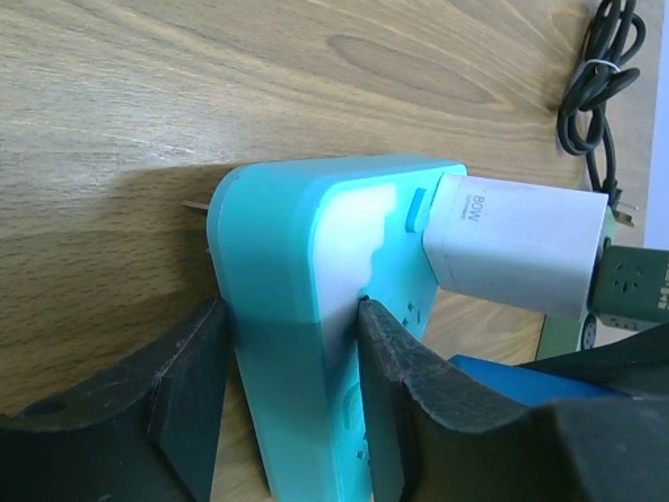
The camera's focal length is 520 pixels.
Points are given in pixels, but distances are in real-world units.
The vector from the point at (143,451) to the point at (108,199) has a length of 8.1 centimeters.
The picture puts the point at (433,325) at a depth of 27.9 centimeters.
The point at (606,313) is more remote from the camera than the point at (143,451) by 33.1 centimeters.
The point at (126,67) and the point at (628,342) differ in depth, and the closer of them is the point at (126,67).
